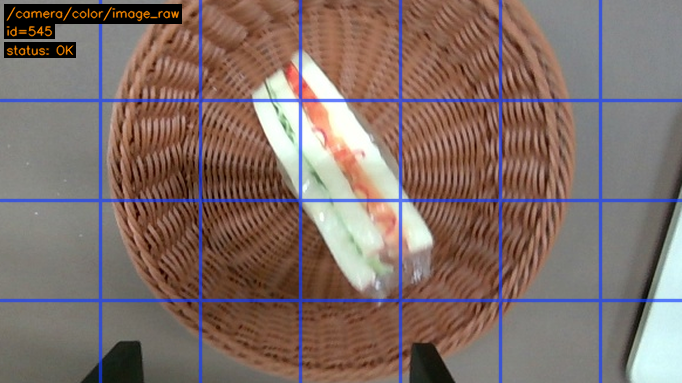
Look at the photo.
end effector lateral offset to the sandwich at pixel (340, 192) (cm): right 2.6
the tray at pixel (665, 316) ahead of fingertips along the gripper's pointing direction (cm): 19.5
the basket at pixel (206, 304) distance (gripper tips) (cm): 17.0
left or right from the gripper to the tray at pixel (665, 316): right
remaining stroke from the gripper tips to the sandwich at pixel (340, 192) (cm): 7.9
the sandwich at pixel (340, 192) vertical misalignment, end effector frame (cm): up 4.6
